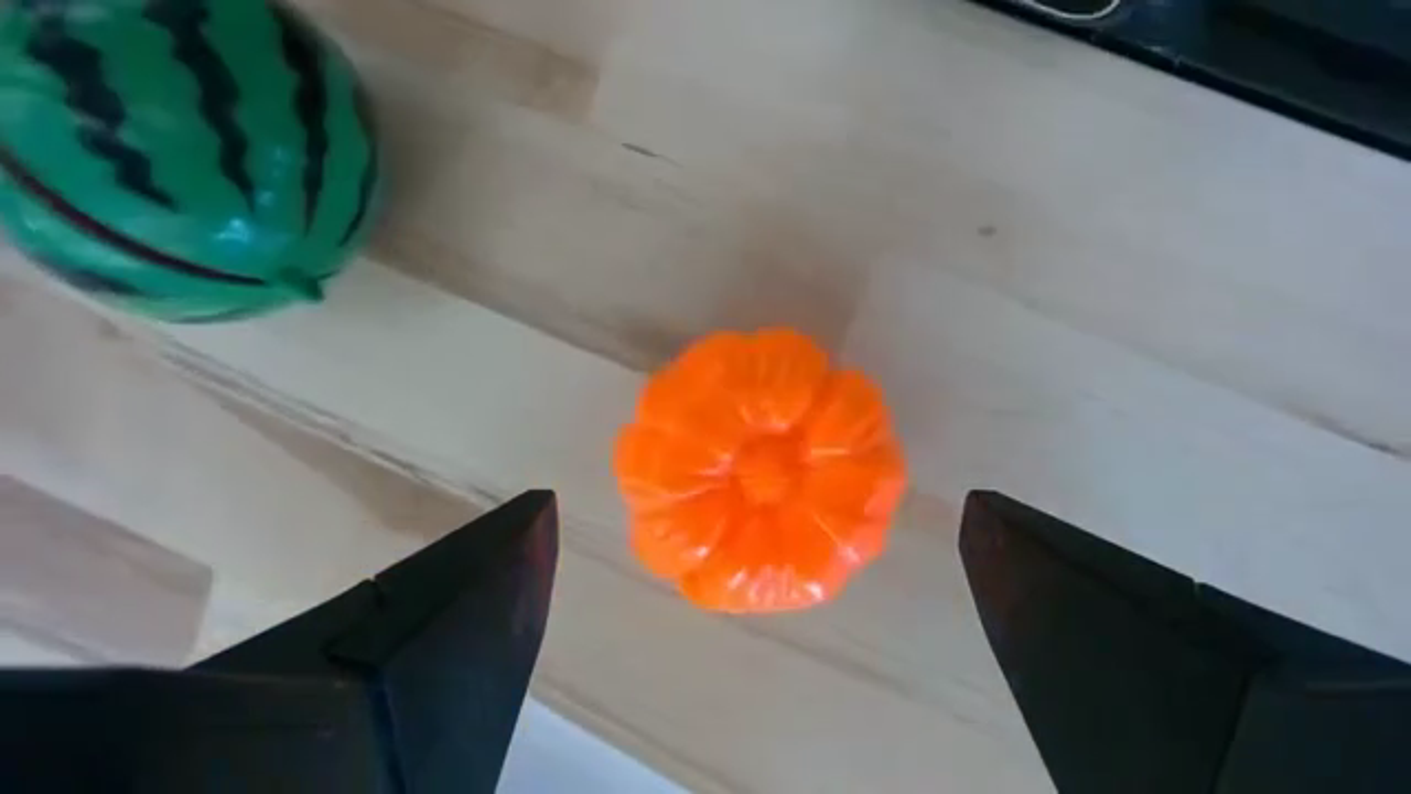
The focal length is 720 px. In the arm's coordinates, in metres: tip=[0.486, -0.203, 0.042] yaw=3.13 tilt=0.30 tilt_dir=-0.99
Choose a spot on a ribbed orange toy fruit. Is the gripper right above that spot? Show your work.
Ribbed orange toy fruit: pixel (761, 473)
Where the gripper would land: (784, 506)
Offset right in the picture ≈ -0.004 m
Offset up in the picture ≈ 0.006 m
Picture right, in the arm's axes = (cos(yaw), sin(yaw)) = (cos(3.13), sin(3.13)) = (-1.000, 0.012)
Picture up, in the arm's axes = (-sin(yaw), cos(yaw)) = (-0.012, -1.000)
Move = offset right × picture right + offset up × picture up = -0.004 × (-1.000, 0.012) + 0.006 × (-0.012, -1.000) = (0.004, -0.006) m
New position = tip + move = (0.486, -0.203) + (0.004, -0.006) = (0.490, -0.209) m
Distance to move = √(0.004² + (-0.006)²) = 0.007 m
Lined up (within 0.02 m)? 0.007 < 0.02, so yes
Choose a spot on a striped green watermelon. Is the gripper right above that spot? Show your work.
Striped green watermelon: pixel (188, 144)
Where the gripper would land: (784, 506)
Offset right in the picture ≈ -0.091 m
Offset up in the picture ≈ 0.059 m
Picture right, in the arm's axes = (cos(yaw), sin(yaw)) = (cos(3.13), sin(3.13)) = (-1.000, 0.012)
Picture up, in the arm's axes = (-sin(yaw), cos(yaw)) = (-0.012, -1.000)
Move = offset right × picture right + offset up × picture up = -0.091 × (-1.000, 0.012) + 0.059 × (-0.012, -1.000) = (0.090, -0.060) m
New position = tip + move = (0.486, -0.203) + (0.090, -0.060) = (0.576, -0.263) m
Distance to move = √(0.090² + (-0.060)²) = 0.108 m
Lined up (within 0.02 m)? 0.108 ≥ 0.02, so no
